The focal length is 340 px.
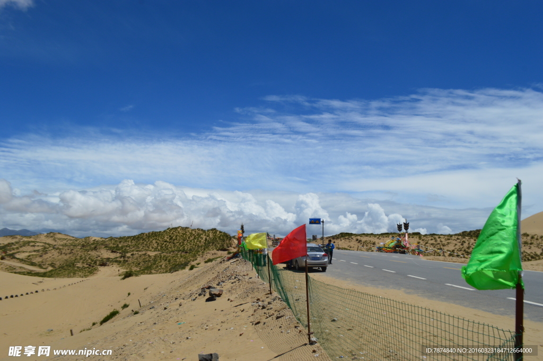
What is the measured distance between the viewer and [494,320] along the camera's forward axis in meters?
8.07

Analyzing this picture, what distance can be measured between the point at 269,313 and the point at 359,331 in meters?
3.24

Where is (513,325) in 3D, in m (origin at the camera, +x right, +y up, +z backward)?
(5.48, -3.28, -7.71)

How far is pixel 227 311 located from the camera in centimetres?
1198

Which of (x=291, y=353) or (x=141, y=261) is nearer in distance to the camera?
(x=291, y=353)

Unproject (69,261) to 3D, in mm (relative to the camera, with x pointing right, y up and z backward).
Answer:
(-33567, -13497, -56562)

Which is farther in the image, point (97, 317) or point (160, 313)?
point (97, 317)

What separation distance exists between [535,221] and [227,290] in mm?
74653

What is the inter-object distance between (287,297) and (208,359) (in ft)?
11.9

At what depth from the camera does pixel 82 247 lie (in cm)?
6344

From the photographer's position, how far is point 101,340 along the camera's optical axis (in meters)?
14.3

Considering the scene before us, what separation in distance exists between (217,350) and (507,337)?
255 inches

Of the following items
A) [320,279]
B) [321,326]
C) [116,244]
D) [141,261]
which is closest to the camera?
[321,326]

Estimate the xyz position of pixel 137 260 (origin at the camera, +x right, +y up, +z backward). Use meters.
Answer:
(-22.26, -13.17, -56.31)

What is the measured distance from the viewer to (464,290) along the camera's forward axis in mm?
12406

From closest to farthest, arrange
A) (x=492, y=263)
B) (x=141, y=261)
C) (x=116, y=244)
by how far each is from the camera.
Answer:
1. (x=492, y=263)
2. (x=141, y=261)
3. (x=116, y=244)

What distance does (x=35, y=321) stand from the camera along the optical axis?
946 inches

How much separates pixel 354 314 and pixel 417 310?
1.85 metres

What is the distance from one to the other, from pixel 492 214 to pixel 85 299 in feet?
111

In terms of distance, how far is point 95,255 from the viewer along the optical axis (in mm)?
58469

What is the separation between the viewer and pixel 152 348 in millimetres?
10023

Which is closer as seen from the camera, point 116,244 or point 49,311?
point 49,311

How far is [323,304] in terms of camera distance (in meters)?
9.78
